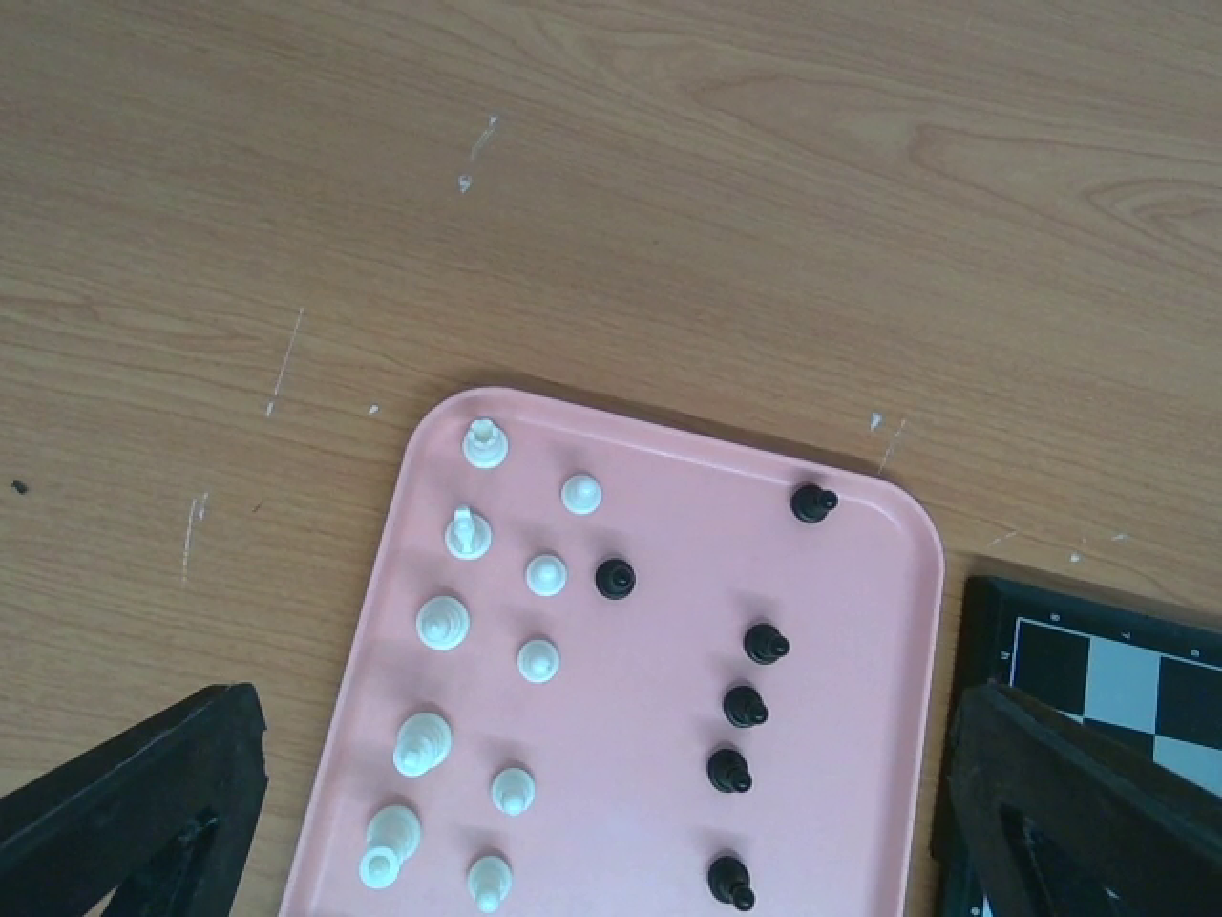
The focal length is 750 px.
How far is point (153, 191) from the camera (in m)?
0.304
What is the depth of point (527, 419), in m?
0.303
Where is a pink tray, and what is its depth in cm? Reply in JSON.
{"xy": [625, 826], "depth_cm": 27.8}
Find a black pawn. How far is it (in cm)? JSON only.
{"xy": [728, 874], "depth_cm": 27.4}
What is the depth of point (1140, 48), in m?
0.382
